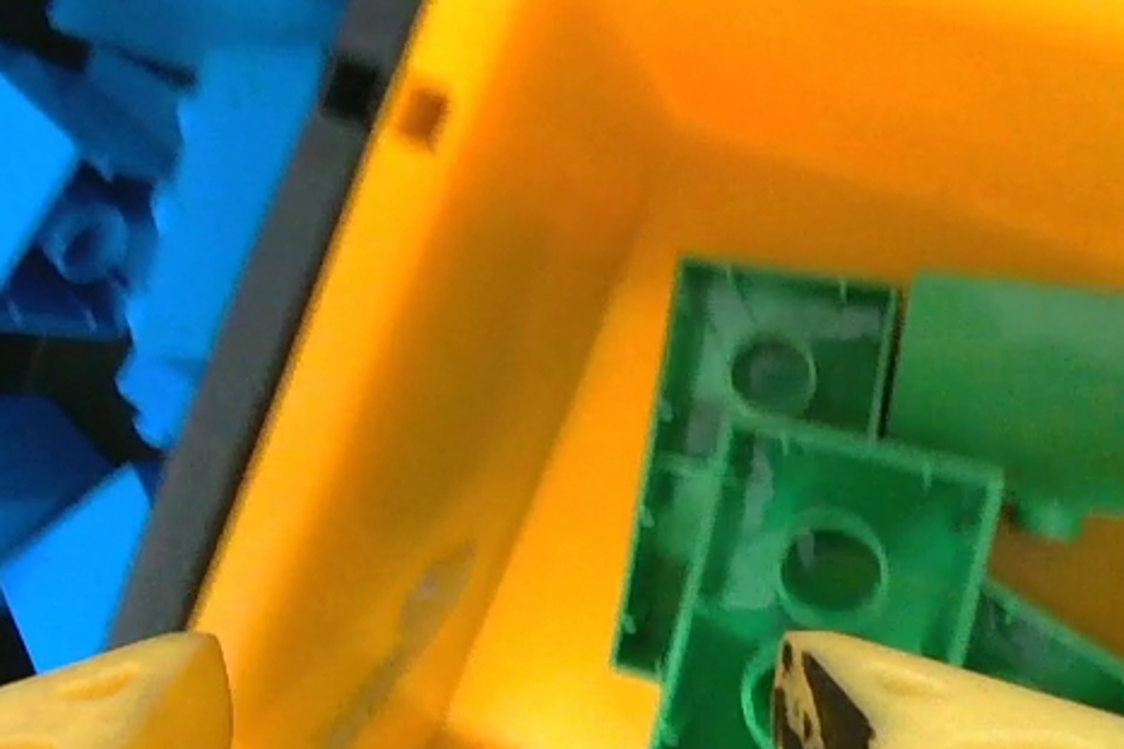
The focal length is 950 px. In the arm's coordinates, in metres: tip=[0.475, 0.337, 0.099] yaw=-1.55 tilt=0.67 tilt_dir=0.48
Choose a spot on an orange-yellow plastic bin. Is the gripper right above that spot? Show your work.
Orange-yellow plastic bin: at (545, 131)
Where the gripper would land: (613, 601)
Gap right in the picture: about 0.001 m
Gap up in the picture: about 0.060 m
Picture right, in the arm's axes = (cos(yaw), sin(yaw)) = (cos(-1.55), sin(-1.55)) = (0.021, -1.000)
Picture up, in the arm's axes = (-sin(yaw), cos(yaw)) = (1.000, 0.021)
Move = gap right * picture right + gap up * picture up = 0.001 * (0.021, -1.000) + 0.060 * (1.000, 0.021) = (0.060, 0.000) m
Target = tip + move = (0.475, 0.337) + (0.060, 0.000) = (0.535, 0.337) m
Length of the move = sqrt(0.060^2 + 0.000^2) = 0.060 m
Lined up (within 0.02 m)? 0.060 >= 0.02, so no
